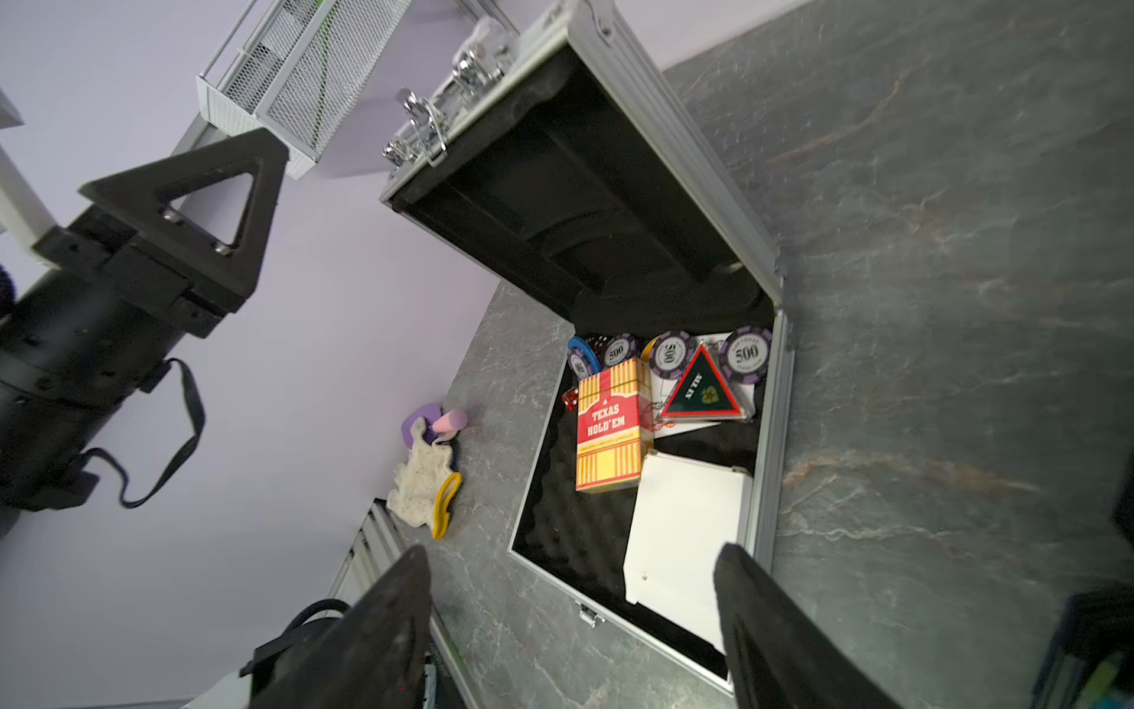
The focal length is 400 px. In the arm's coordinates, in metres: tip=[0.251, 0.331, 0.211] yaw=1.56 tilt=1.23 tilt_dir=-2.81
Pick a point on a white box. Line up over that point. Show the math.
White box: at (686, 527)
Going straight down, the gripper lands at: (822, 620)
Gap right in the picture ≈ -0.047 m
Gap up in the picture ≈ 0.042 m
Picture right, in the arm's axes = (cos(yaw), sin(yaw)) = (cos(1.56), sin(1.56)) = (0.011, 1.000)
Picture up, in the arm's axes = (-sin(yaw), cos(yaw)) = (-1.000, 0.011)
Move = gap right × picture right + gap up × picture up = -0.047 × (0.011, 1.000) + 0.042 × (-1.000, 0.011) = (-0.043, -0.047) m
Goal = tip + move = (0.251, 0.331) + (-0.043, -0.047) = (0.208, 0.284) m
Distance to move = √((-0.043)² + (-0.047)²) = 0.064 m
Already lined up (within 0.02 m)? 0.064 ≥ 0.02, so no
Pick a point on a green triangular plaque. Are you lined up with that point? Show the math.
Green triangular plaque: at (704, 394)
Going straight down, the gripper lands at: (822, 620)
Gap right in the picture ≈ -0.025 m
Gap up in the picture ≈ 0.124 m
Picture right, in the arm's axes = (cos(yaw), sin(yaw)) = (cos(1.56), sin(1.56)) = (0.011, 1.000)
Picture up, in the arm's axes = (-sin(yaw), cos(yaw)) = (-1.000, 0.011)
Move = gap right × picture right + gap up × picture up = -0.025 × (0.011, 1.000) + 0.124 × (-1.000, 0.011) = (-0.124, -0.024) m
Goal = tip + move = (0.251, 0.331) + (-0.124, -0.024) = (0.127, 0.307) m
Distance to move = √((-0.124)² + (-0.024)²) = 0.126 m
Lined up (within 0.02 m)? 0.126 ≥ 0.02, so no
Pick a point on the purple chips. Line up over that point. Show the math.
Purple chips: at (745, 353)
Going straight down, the gripper lands at: (822, 620)
Gap right in the picture ≈ 0.006 m, ignoring height (the point only appears left of the landing spot because of the viewpoint)
Gap up in the picture ≈ 0.143 m
Picture right, in the arm's axes = (cos(yaw), sin(yaw)) = (cos(1.56), sin(1.56)) = (0.011, 1.000)
Picture up, in the arm's axes = (-sin(yaw), cos(yaw)) = (-1.000, 0.011)
Move = gap right × picture right + gap up × picture up = 0.006 × (0.011, 1.000) + 0.143 × (-1.000, 0.011) = (-0.143, 0.008) m
Goal = tip + move = (0.251, 0.331) + (-0.143, 0.008) = (0.108, 0.339) m
Distance to move = √((-0.143)² + 0.008²) = 0.143 m
Already lined up (within 0.02 m)? 0.143 ≥ 0.02, so no
